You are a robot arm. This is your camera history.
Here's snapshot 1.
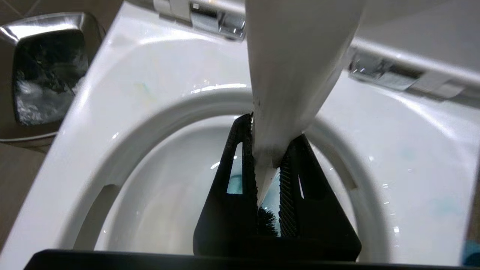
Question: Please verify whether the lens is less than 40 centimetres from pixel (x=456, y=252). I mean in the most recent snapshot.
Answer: Yes.

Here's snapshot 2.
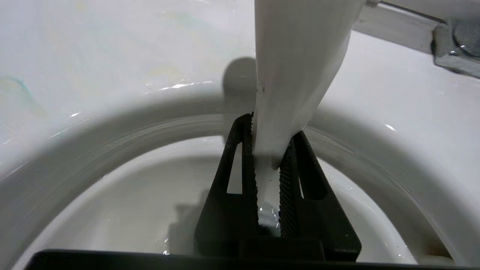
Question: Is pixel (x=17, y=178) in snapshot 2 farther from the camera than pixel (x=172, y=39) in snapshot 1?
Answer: No.

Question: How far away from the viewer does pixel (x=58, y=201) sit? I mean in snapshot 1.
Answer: 21.6 centimetres.

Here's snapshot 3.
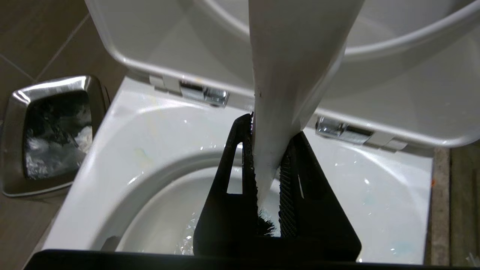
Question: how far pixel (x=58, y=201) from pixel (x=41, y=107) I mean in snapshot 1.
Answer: 28.0 centimetres.

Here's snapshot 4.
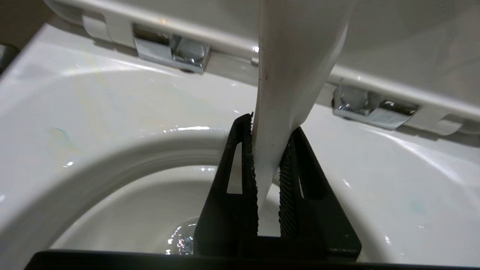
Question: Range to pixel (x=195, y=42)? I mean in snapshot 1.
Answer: 26.0 centimetres.

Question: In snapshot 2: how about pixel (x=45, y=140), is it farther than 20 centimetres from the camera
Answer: No.

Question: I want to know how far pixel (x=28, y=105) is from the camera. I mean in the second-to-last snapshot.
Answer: 45.8 centimetres.

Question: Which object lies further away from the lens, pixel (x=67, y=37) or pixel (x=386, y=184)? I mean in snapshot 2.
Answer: Pixel (x=386, y=184).

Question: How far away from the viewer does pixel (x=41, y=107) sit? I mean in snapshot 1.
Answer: 40.5 centimetres.

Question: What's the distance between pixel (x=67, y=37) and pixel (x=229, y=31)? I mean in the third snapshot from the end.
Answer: 7.9 centimetres.

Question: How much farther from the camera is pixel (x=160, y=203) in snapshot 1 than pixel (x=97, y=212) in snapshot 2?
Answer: 15.8 centimetres.

